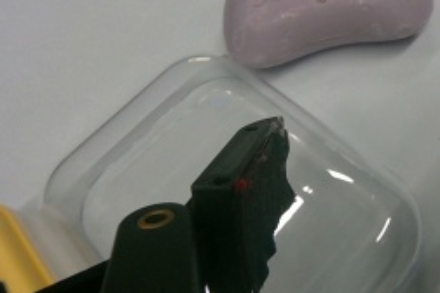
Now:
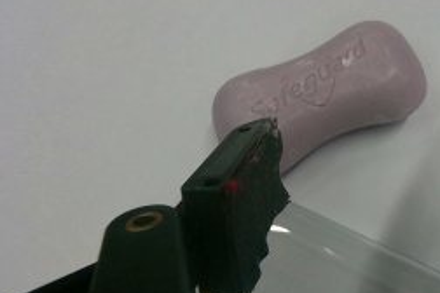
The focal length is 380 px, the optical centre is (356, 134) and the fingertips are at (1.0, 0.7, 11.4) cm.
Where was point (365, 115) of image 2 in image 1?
[362, 22]
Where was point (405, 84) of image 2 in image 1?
out of view
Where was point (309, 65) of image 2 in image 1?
out of view
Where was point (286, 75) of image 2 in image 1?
out of view
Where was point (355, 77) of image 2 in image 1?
out of view
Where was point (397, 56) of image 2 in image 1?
out of view
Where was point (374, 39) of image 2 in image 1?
out of view
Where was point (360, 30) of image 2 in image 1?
out of view
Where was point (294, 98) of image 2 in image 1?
out of view
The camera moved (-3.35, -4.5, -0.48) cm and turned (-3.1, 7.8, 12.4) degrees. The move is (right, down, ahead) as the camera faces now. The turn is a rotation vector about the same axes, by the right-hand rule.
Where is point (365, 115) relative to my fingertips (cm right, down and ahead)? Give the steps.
Match in image 1: (362, 22)
Lens distortion: small
Corrected for the turn = (362, 22) rotated by (3.1, -7.8, -12.4) degrees = (283, 5)
Parallax in y = 5 - 115 = -110 px
Pixels from centre = 5 - 134 = -129 px
Depth = (focal length * move down - pixels from centre * move ahead) / parallax = (380 * (-4.5) - (-129) * (-0.48)) / (-110) = (-1710 - 61.92) / (-110) = -1771.92 / (-110) = 16.1 cm
Right of the camera = (x - centre x) * depth / focal length = (365 - 356) * 16.1 / 380 = 0.4 cm
Down from the camera = (y - centre y) * depth / focal length = (115 - 134) * 16.1 / 380 = -0.8 cm
From the fingertips = (right, down, depth) - fingertips = (0.4, -0.8, 16.1) - (1.0, 0.7, 11.4) = (-0.6, -1.5, 4.7) cm
Between the fingers? no
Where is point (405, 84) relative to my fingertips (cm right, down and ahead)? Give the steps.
Match in image 1: out of view, so can't triangulate
Estimated depth: about 15.9 cm
Right of the camera = (x - centre x) * depth / focal length = (405 - 356) * 15.9 / 380 = 2.1 cm
Down from the camera = (y - centre y) * depth / focal length = (84 - 134) * 15.9 / 380 = -2.1 cm
From the fingertips = (right, down, depth) - fingertips = (2.1, -2.1, 15.9) - (1.0, 0.7, 11.4) = (1.1, -2.8, 4.5) cm
Between the fingers? no
